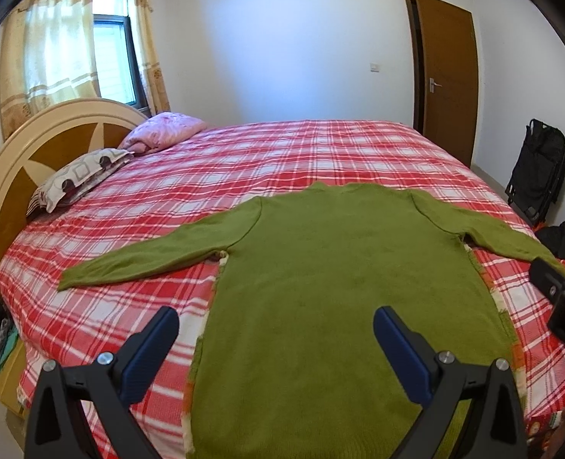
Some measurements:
Operator: camera to the bed near (320,152) longer than camera to the green sweater near (339,286)?
Robot: yep
Operator: Distance from the bed near (320,152) to point (211,154)?
Robot: 17.5 in
Operator: How far would I have to move to get from point (446,356) to the green sweater near (339,286) in a straight line?
Robot: 9.0 in
Operator: What's the range from the camera to point (211,154)?
Robot: 35.2 in
Operator: For point (332,184) and point (421,295), which is farther from the camera?
Robot: point (332,184)
Operator: camera distance: point (446,356) less than point (176,282)?
Robot: yep
Operator: Point (421,295) to point (283,231), how far?
Robot: 9.4 in
